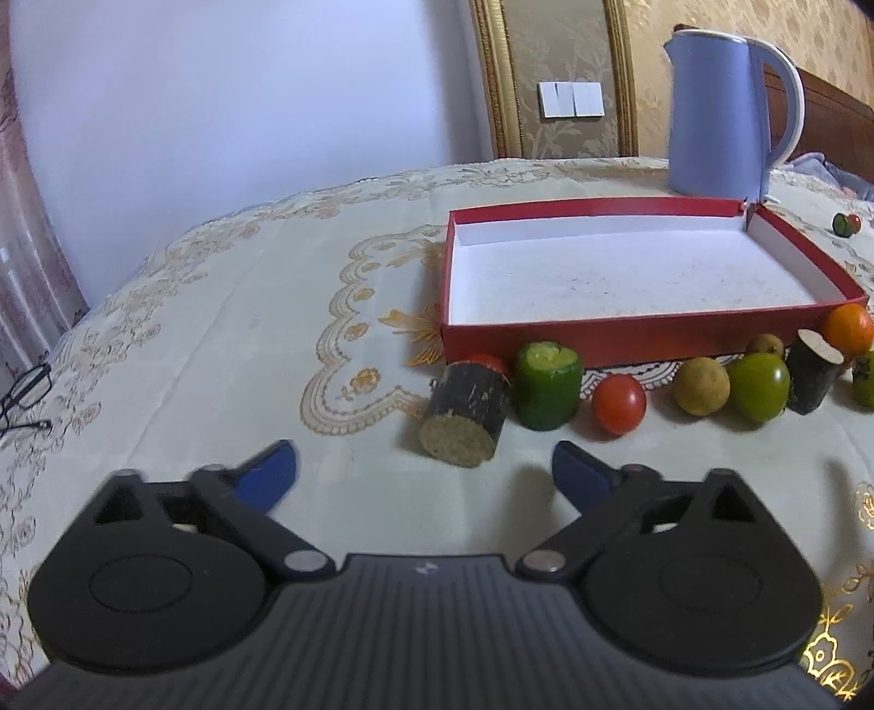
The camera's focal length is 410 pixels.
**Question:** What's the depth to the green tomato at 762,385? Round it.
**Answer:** Around 14 centimetres.

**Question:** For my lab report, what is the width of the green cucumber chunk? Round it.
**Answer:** Around 3 centimetres.

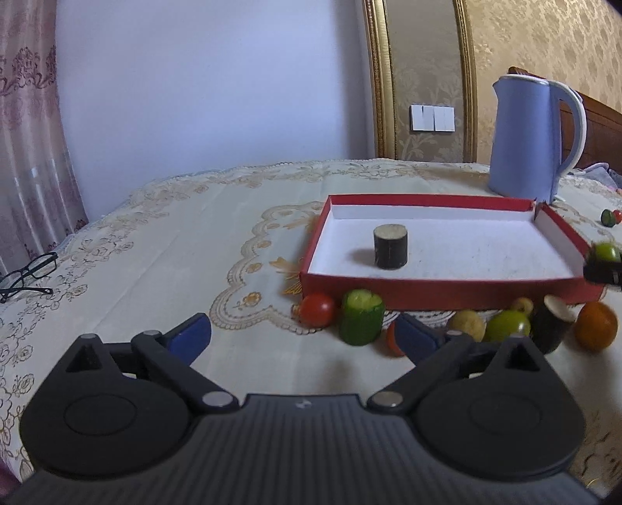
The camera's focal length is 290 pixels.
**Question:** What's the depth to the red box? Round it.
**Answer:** Around 21 centimetres.

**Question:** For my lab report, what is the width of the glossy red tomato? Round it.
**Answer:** Around 3 centimetres.

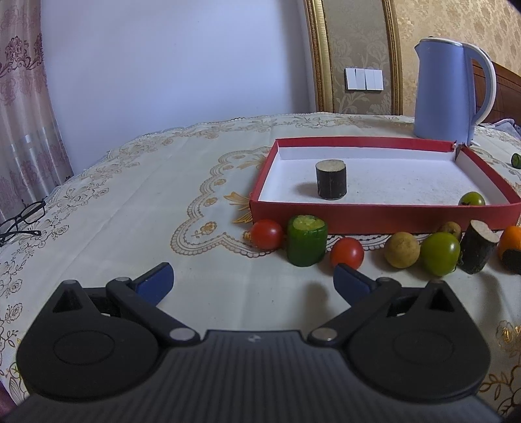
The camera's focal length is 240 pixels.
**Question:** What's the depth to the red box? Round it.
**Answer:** Around 19 centimetres.

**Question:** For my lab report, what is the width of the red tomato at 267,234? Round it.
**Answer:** Around 3 centimetres.

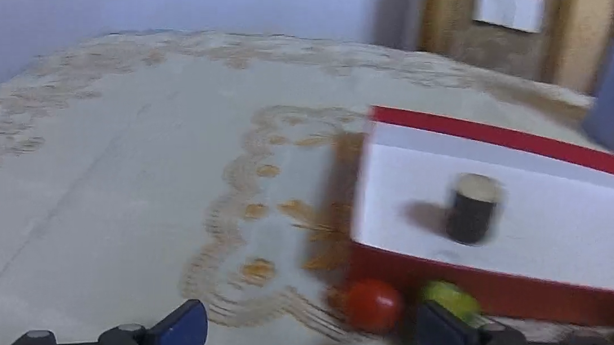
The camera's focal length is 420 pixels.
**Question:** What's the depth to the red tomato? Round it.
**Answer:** Around 19 centimetres.

